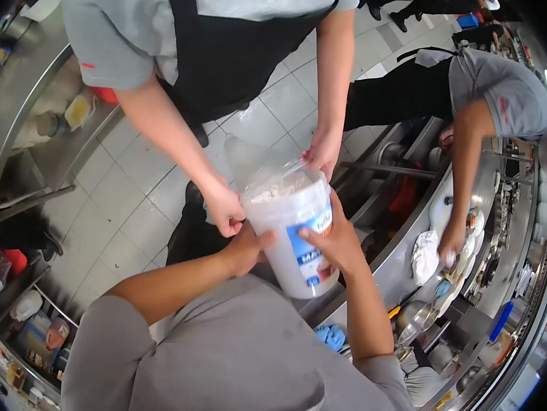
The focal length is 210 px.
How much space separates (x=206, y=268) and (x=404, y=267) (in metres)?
0.726

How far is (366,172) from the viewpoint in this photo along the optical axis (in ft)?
4.222

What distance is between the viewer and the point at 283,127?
1273 millimetres

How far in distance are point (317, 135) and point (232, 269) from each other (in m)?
0.293

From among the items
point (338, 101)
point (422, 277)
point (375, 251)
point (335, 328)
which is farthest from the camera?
point (375, 251)

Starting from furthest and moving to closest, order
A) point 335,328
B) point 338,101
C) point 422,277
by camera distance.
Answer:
point 422,277, point 335,328, point 338,101

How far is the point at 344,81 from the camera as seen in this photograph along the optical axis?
32.3 centimetres

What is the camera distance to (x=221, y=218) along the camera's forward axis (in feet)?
1.108

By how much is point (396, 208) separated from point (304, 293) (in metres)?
0.835

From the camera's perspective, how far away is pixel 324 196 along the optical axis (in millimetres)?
345

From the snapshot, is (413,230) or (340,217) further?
(413,230)

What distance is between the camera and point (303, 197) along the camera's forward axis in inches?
12.74

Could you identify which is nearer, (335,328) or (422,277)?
(335,328)

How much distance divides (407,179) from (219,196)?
3.538 ft

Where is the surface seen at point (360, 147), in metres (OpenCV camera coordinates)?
(0.675, -0.450, 1.493)

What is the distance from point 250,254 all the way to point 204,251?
28.6 centimetres

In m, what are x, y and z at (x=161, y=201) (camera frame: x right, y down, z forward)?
(-0.693, -0.027, 1.175)

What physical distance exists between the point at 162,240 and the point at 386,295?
125.4 cm

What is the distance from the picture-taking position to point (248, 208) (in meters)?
0.367

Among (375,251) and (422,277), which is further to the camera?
(375,251)

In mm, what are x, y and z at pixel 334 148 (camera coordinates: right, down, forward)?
(110, -102, 360)

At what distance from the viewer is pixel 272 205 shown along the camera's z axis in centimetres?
32.9

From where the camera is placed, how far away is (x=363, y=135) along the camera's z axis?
4.855ft
